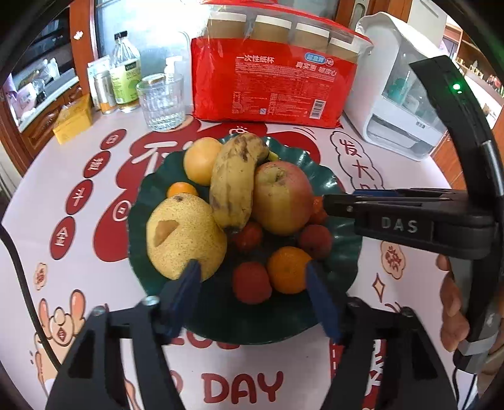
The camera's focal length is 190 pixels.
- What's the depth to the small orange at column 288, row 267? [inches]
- Its depth is about 5.7 in.
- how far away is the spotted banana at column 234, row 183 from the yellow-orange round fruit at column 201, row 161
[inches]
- Close to 2.9 in.
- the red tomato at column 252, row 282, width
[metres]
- 0.029 m wide.
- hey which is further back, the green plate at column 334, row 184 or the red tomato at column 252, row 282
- Farther: the green plate
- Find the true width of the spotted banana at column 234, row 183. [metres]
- Something like 0.034 m.
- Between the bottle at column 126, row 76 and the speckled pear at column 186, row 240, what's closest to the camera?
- Should be the speckled pear.
